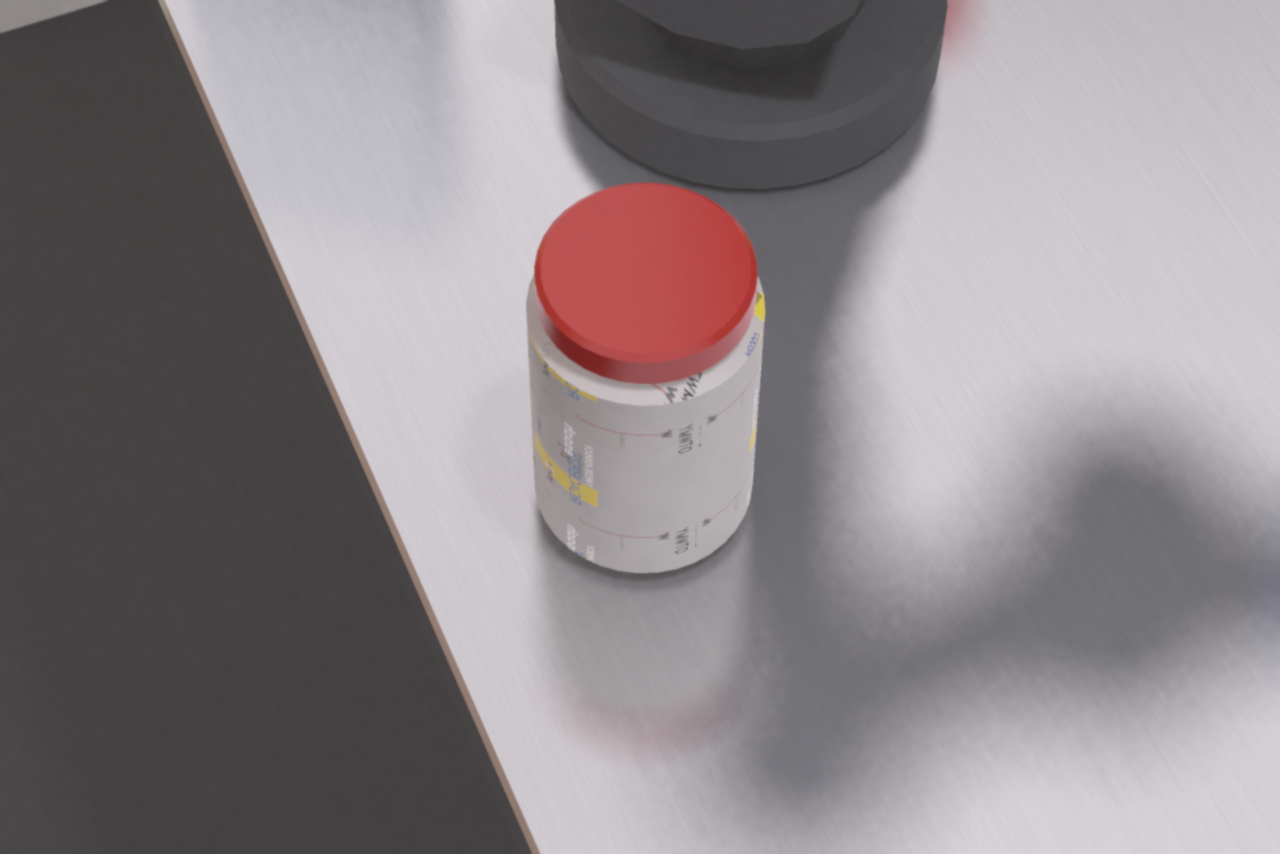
- Please compare point <883, 258> and the jar at pixel <644, 376> and say which is nearer to the camera. Use a full sentence.
- In the depth comparison of point <883, 258> and the jar at pixel <644, 376>, the closer one is the jar at pixel <644, 376>.
- What's the range from the camera to point <478, 95>? Use a full sentence.
- Point <478, 95> is at a depth of 40.5 in.
- Estimate the camera's range to point <633, 160>. Use a full sentence.
- The image puts point <633, 160> at a depth of 39.9 in.
- How far does the camera sit from point <760, 333>? Use a full sentence.
- The range from the camera to point <760, 333> is 33.2 in.
- What's the camera depth reading for point <749, 459>? Use a full sentence.
- The image puts point <749, 459> at a depth of 35.4 in.
- Work out how far point <739, 272> is from the camera's viewpoint. Use a full sentence.
- The image puts point <739, 272> at a depth of 32.8 in.
- Is the camera more than 90 in away from point <723, 148>? (Y/N)
- N.
